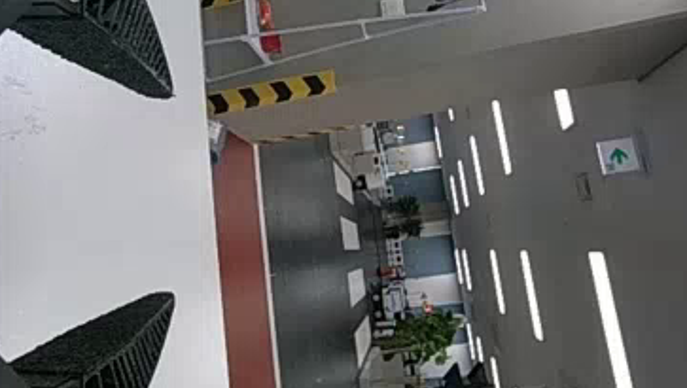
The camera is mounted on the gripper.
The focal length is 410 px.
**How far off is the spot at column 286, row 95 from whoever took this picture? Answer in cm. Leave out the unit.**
227.8

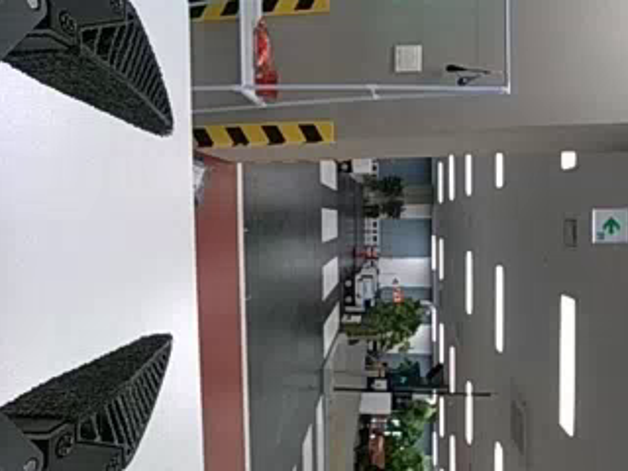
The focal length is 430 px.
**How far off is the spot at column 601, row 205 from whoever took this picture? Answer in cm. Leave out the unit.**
313.3

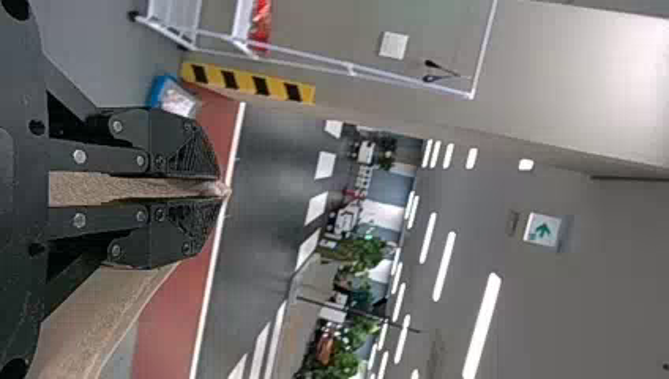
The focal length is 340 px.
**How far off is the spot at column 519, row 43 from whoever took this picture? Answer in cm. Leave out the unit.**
164.8

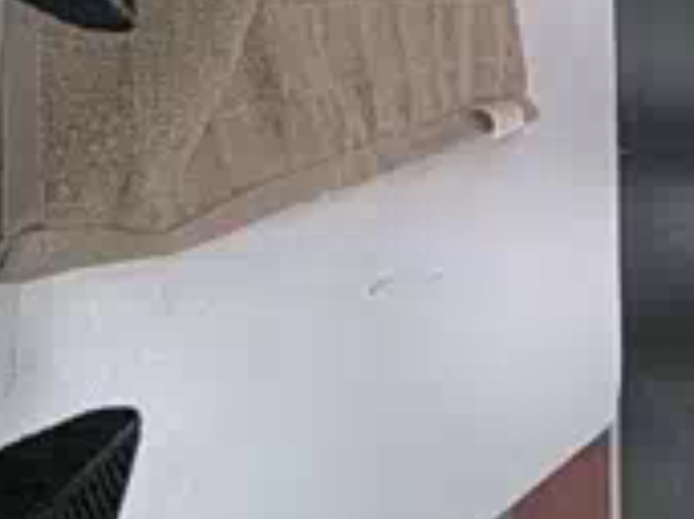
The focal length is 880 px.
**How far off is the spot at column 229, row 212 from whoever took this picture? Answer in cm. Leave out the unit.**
28.6

